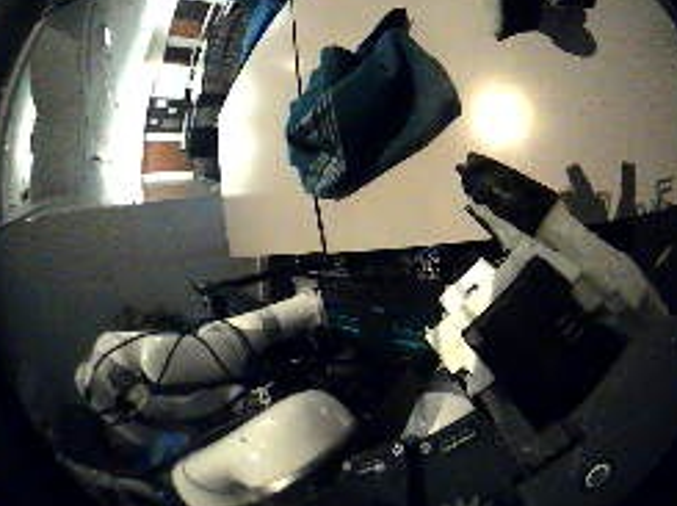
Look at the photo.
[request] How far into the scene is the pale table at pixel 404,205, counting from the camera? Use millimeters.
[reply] 289 mm.
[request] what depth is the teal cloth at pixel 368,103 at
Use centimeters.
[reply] The camera is 20.4 cm from the teal cloth at pixel 368,103.
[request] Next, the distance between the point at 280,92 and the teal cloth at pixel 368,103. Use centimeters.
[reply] That's roughly 42.5 cm.
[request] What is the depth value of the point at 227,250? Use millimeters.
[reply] 2110 mm or so.
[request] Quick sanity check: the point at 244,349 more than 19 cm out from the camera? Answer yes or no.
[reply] yes
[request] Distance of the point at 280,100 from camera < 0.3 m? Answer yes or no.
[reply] no
